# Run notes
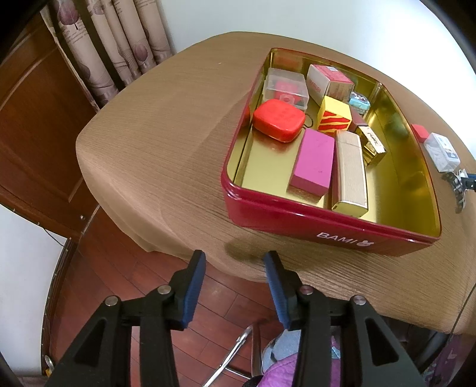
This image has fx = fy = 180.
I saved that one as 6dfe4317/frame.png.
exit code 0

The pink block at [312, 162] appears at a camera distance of 13.6 centimetres.
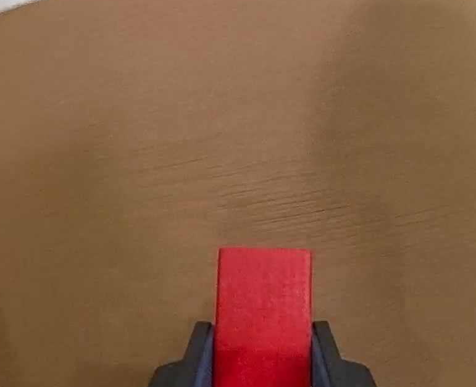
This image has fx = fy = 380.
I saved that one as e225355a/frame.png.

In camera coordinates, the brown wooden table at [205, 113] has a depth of 21.9 centimetres.
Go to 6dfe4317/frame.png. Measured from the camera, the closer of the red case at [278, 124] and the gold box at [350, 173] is the gold box.
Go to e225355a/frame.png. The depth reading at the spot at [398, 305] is 16.8 centimetres.
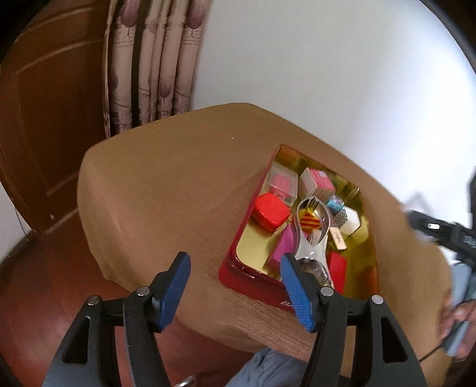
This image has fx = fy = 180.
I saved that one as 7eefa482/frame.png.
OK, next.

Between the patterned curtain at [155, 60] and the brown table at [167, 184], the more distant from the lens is the patterned curtain.
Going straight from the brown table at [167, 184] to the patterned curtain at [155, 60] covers 60.8 centimetres.
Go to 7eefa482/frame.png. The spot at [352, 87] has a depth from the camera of 39.2 centimetres.
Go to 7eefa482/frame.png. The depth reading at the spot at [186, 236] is 20.6 centimetres.
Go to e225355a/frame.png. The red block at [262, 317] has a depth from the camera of 11.0 centimetres.
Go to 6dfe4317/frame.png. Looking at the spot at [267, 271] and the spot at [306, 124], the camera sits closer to the spot at [267, 271].
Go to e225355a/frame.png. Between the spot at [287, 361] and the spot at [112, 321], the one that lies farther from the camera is the spot at [112, 321].
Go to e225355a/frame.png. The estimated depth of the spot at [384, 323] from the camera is 16.3 centimetres.
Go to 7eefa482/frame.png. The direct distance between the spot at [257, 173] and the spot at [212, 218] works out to 13.2 centimetres.
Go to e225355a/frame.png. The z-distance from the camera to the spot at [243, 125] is 21.6 centimetres.
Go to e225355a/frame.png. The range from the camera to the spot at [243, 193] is 19.4 centimetres.
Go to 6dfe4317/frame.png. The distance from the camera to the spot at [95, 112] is 49.1 centimetres.
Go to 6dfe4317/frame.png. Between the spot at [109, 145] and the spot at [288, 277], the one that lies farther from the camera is the spot at [109, 145].
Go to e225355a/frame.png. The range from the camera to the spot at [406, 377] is 14.9 centimetres.
